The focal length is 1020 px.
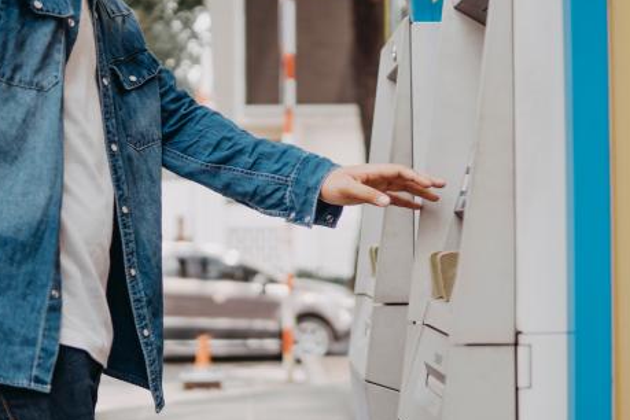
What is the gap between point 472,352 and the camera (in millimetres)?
1812

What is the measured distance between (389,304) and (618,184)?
109cm

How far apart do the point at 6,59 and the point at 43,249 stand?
0.32 meters

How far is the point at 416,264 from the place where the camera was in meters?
2.31

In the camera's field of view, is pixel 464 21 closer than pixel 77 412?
No

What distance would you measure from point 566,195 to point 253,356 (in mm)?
9122

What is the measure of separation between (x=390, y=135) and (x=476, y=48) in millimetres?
759

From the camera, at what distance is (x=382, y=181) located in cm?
218

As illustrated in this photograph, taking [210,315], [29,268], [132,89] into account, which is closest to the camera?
[29,268]

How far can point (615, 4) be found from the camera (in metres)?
1.78

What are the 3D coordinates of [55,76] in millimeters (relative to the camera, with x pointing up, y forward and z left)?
(225, 1737, 435)

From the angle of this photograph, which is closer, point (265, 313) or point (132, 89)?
point (132, 89)

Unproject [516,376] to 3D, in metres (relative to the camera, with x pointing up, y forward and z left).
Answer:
(-0.30, 1.81, -0.36)

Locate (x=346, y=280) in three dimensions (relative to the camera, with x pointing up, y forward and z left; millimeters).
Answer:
(-1072, 15433, -481)

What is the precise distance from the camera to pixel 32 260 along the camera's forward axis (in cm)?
165

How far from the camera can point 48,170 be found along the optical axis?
5.52 ft

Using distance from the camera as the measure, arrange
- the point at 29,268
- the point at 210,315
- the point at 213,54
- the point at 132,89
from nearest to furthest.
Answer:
the point at 29,268, the point at 132,89, the point at 210,315, the point at 213,54

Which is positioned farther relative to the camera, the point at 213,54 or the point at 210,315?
the point at 213,54

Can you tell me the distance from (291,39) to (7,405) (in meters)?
6.89

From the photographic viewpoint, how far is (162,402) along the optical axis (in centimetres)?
206

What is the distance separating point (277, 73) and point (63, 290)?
1446cm

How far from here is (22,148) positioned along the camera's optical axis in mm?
1674

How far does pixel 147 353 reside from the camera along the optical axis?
1924mm
